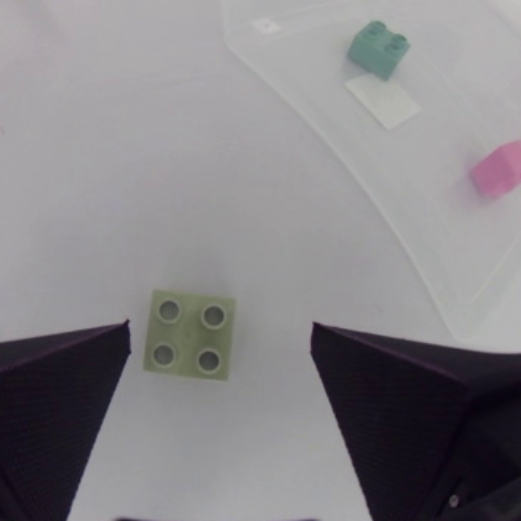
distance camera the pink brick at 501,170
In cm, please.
13.5 centimeters.
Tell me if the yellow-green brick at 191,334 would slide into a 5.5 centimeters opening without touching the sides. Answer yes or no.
Yes.
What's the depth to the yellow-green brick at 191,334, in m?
0.114 meters.
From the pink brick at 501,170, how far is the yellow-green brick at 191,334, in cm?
18.4 centimeters.
